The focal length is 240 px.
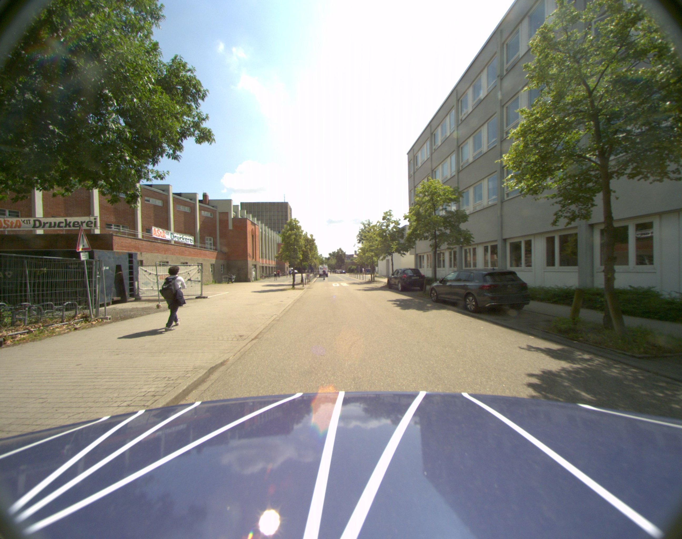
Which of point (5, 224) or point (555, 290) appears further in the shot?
point (5, 224)

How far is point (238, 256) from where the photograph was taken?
3352cm

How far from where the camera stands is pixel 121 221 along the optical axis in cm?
2299

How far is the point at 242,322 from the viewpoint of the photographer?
796 centimetres

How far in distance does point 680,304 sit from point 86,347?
14496 millimetres

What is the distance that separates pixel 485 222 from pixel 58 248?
2752cm

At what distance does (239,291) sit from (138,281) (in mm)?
6981

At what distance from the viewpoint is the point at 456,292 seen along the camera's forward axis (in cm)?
874

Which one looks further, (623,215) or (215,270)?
(215,270)

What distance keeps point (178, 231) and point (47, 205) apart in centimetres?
1025

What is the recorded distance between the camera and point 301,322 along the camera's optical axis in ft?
25.4

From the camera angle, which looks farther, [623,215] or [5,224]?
[5,224]

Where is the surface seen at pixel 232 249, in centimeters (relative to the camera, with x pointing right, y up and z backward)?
(-1532, 319, -3347)

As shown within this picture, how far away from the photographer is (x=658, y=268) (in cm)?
779

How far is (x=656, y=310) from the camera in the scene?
6.35m

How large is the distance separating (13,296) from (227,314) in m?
9.86

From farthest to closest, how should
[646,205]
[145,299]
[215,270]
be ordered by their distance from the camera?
[215,270]
[145,299]
[646,205]

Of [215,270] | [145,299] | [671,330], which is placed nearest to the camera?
[671,330]

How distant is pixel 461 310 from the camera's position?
9.17 metres

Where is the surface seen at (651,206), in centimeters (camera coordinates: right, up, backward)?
(1004, 213, -779)

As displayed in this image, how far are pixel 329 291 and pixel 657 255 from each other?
15.4 m

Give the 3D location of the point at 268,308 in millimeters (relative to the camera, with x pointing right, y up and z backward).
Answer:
(-3358, -1638, -10917)

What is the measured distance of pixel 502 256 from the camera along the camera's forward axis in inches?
563
